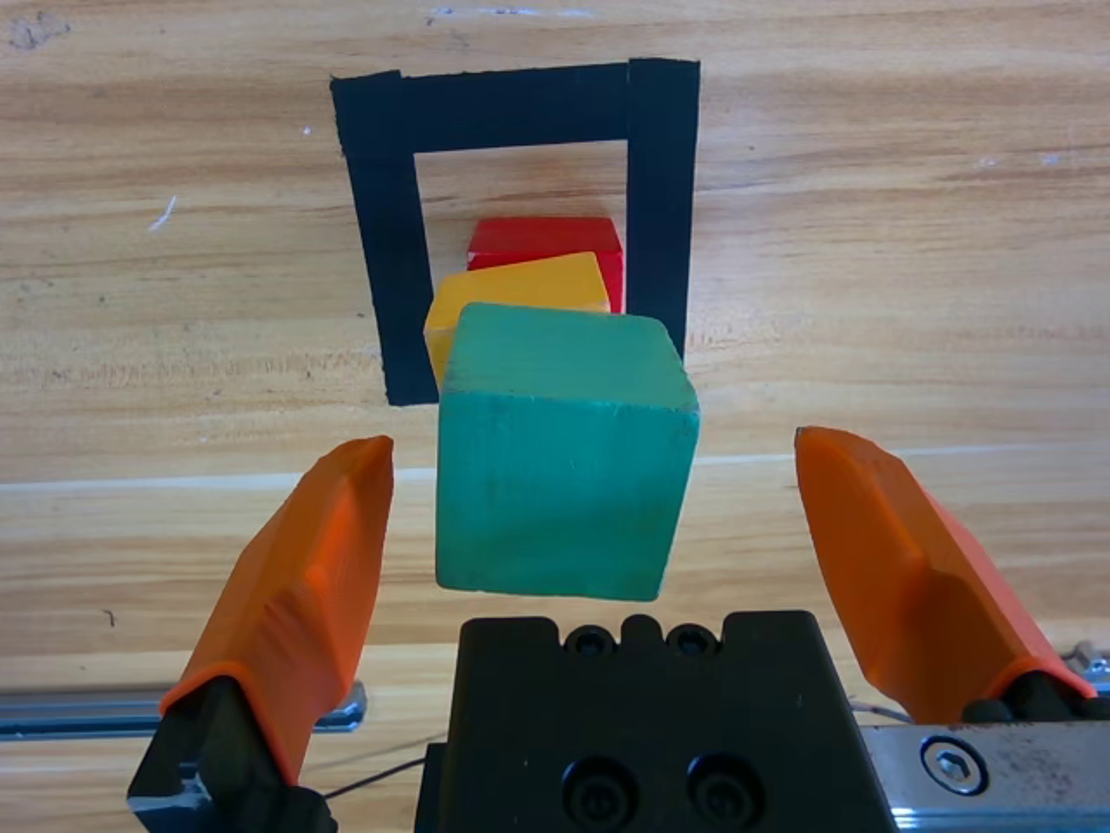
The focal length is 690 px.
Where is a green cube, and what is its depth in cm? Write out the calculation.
Position in the image: (561, 452)
Edge pixels: (440, 445), (692, 462)
Span in the image = √((692 − 440)² + (462 − 445)²) = 253 px
Real span ≈ 3.8 cm
Depth = focal length × real span ÷ span in the image = 690 × 3.8 ÷ 253 = 10.4 cm
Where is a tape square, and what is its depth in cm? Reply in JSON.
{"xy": [384, 243], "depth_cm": 21.1}
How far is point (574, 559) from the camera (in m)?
0.111
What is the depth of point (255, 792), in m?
0.081
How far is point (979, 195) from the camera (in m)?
0.204
